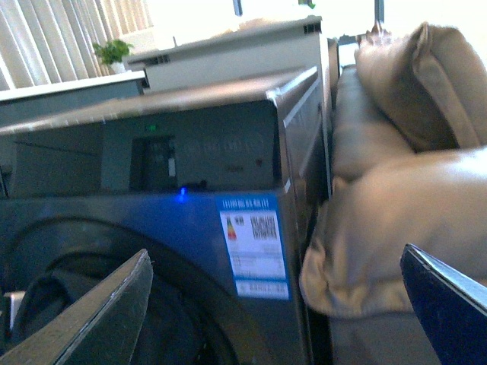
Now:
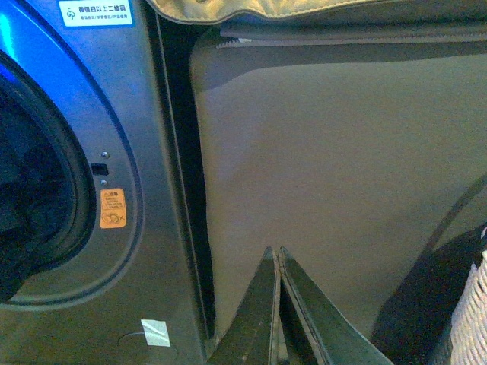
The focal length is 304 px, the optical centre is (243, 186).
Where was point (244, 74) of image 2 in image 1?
[379, 320]
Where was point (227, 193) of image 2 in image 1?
out of view
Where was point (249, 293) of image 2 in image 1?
on the gripper
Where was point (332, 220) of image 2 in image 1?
out of view
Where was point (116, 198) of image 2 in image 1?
out of view
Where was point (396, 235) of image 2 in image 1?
out of view
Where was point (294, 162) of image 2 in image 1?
out of view
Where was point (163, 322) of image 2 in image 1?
out of view
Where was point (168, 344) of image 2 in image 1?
out of view
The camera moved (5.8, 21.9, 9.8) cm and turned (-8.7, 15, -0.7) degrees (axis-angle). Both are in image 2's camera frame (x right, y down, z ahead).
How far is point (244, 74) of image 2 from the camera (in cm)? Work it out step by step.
Match in image 1: (379, 320)
Lens distortion: small
Without the rotation = (379, 320) rotated by (8.7, -15, 0.7) degrees = (286, 261)
Disparity in y = 261 − 74 = 187 px
Pixels from centre = 261 − 186 = 75 px
Depth = (focal length × move down − pixels from centre × move ahead) / disparity = (304 × 21.9 − 75 × 9.8) / 187 = (6657.6 − 735) / 187 = 5922.6 / 187 = 31.7 cm
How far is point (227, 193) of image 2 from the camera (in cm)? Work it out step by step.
Match in image 1: out of view, so can't triangulate
Estimated depth ≈ 39.3 cm
